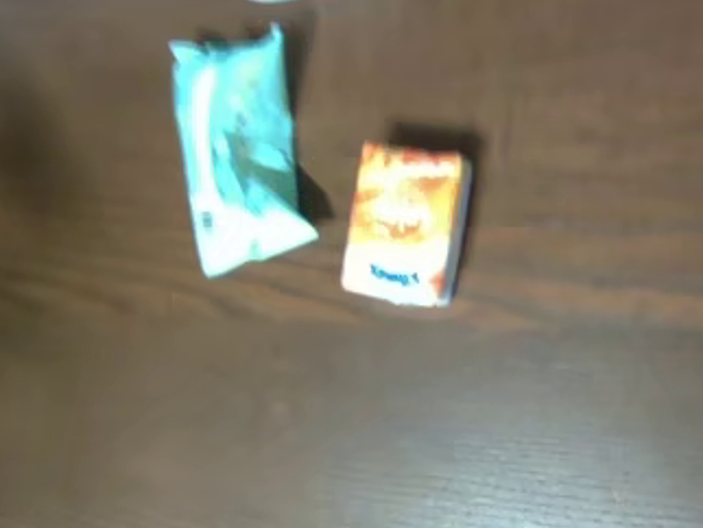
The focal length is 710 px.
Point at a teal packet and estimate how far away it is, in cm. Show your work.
Location: (249, 223)
Opposite edges: (223, 45), (260, 259)
Size in pixels = sqrt((260 - 223)^2 + (259 - 45)^2) = 217 px
Actual size ≈ 11.6 cm
Distance = focal length * actual size / size in pixels = 710 * 11.6 / 217 = 38.0 cm
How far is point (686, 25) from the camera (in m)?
0.32
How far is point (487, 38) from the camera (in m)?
0.35
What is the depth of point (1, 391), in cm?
51.3
